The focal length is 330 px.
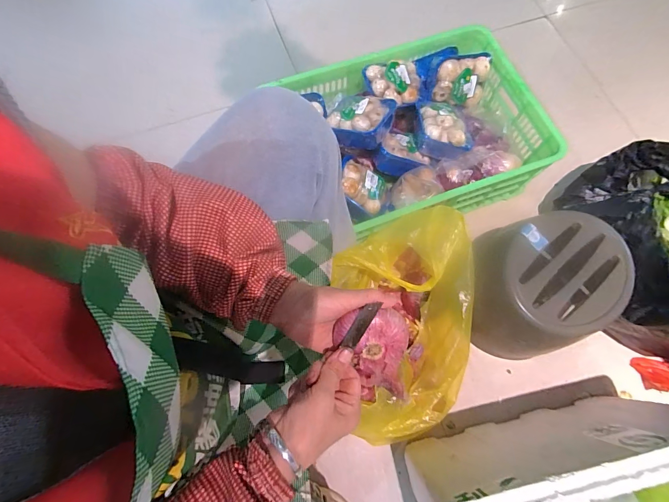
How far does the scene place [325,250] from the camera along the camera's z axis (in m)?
0.426

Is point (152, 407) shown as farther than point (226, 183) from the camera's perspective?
No

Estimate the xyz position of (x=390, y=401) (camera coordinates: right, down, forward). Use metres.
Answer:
(0.097, 0.261, 0.568)

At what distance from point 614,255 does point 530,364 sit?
28.4 cm

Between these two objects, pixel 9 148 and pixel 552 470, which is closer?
pixel 9 148

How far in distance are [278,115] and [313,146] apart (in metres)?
0.049

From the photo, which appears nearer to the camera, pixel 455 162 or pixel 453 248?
pixel 453 248

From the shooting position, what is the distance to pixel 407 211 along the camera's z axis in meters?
0.630

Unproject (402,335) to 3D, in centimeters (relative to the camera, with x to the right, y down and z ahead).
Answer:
(7.5, 9.4, 36.0)

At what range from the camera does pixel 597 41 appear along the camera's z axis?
1006 mm

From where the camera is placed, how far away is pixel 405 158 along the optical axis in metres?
0.723

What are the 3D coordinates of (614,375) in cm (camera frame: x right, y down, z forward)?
(60.3, 26.8, 70.2)

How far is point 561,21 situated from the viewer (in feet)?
3.336

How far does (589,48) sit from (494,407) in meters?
1.112

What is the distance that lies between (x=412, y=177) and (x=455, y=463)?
1.742 feet

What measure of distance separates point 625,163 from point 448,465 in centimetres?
70.6

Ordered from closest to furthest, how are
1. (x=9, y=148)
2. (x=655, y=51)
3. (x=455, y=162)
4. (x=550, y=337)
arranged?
(x=9, y=148) → (x=550, y=337) → (x=455, y=162) → (x=655, y=51)

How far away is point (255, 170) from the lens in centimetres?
36.3

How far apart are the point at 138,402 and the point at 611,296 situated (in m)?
0.696

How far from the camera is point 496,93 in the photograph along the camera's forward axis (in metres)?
0.828

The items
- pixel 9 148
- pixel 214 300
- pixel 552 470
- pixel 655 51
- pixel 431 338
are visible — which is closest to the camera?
pixel 9 148

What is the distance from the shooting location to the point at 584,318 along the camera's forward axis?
545mm

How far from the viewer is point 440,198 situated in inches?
25.69
